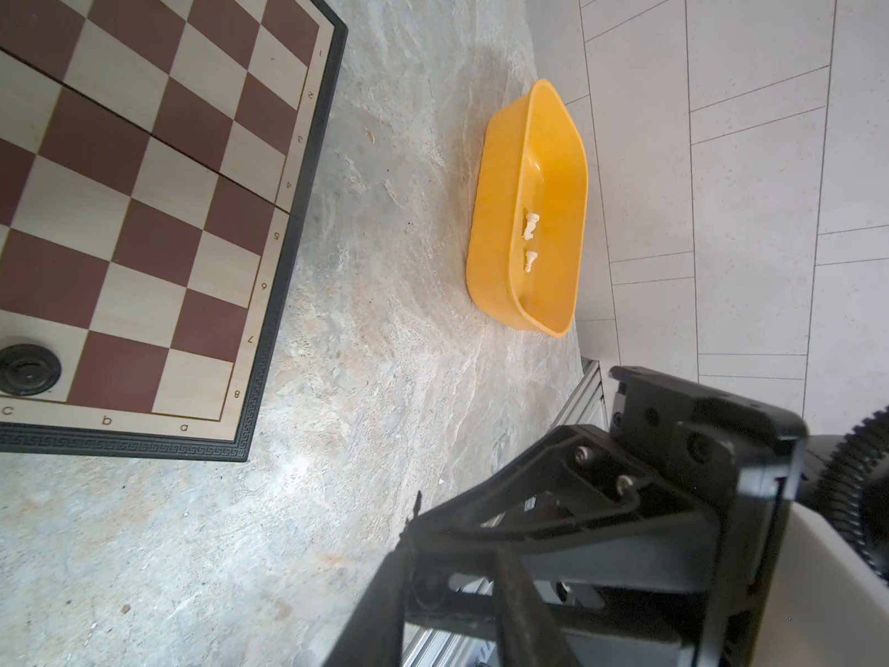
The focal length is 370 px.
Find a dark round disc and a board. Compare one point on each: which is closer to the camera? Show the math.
Dark round disc: pixel (23, 367), depth ≈ 15.0 cm
Board: pixel (130, 121), depth ≈ 18.0 cm
Comparison: 15.0 < 18.0
Answer: dark round disc
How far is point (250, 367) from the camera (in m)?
0.224
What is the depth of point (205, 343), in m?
0.206
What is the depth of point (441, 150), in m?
0.373
